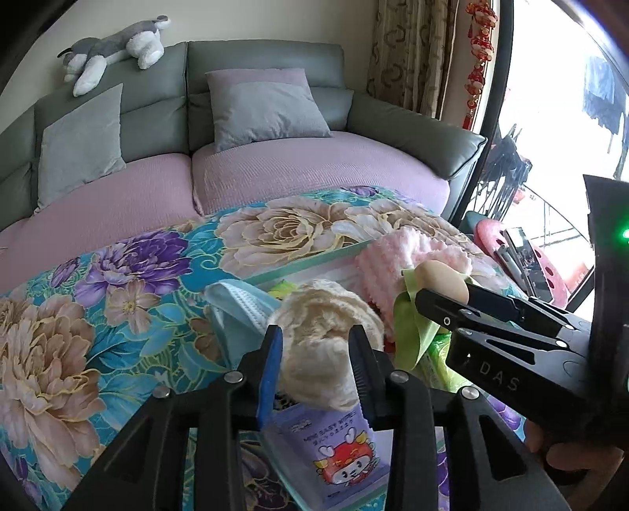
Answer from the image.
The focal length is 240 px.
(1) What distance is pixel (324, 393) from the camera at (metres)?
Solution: approximately 0.115 m
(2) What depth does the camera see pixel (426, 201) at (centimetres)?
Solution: approximately 67.5 cm
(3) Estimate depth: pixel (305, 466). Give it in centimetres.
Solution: approximately 12.3 cm
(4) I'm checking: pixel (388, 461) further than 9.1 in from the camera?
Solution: no
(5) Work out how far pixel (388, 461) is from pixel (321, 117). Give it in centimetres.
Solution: approximately 93.0 cm
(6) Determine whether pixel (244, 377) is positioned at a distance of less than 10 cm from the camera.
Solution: yes
